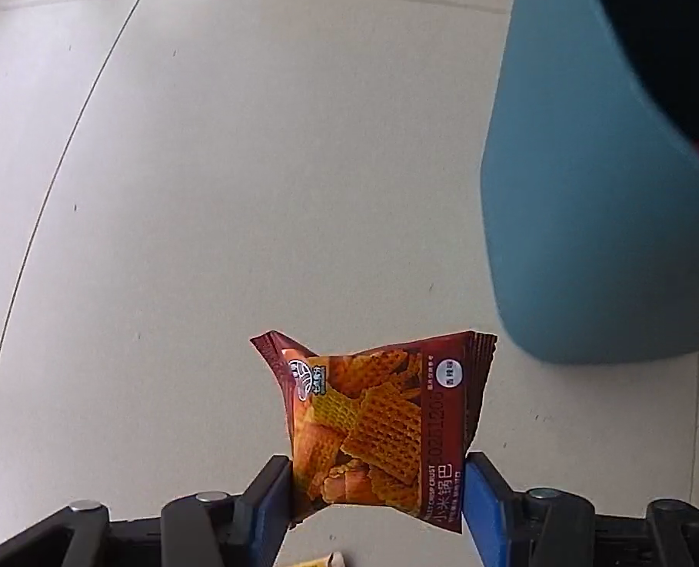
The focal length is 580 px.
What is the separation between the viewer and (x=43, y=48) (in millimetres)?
535

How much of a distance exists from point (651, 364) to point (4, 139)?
2.073 feet

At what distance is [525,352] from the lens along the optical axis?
40.7 centimetres

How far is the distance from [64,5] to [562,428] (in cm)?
67.4

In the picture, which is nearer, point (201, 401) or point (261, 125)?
point (201, 401)

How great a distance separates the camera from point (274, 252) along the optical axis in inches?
17.36

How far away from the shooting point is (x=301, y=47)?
19.95 inches

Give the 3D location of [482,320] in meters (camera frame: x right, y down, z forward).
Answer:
(0.098, 0.027, 0.416)

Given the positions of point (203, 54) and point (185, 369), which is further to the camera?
point (203, 54)

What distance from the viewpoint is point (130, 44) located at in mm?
523

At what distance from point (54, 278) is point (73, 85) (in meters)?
0.21

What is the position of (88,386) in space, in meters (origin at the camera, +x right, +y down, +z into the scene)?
(-0.207, 0.078, 0.414)

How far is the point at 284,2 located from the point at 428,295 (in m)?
0.34

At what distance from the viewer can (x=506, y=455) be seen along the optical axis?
15.13 inches

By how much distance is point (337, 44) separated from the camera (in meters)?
0.51

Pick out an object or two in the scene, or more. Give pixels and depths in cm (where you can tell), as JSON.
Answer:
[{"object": "red snack packet", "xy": [380, 427], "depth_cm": 13.0}, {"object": "teal trash bin", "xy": [676, 204]}]

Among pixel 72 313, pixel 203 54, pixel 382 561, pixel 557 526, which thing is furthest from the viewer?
pixel 203 54

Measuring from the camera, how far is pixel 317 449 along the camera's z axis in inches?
5.14
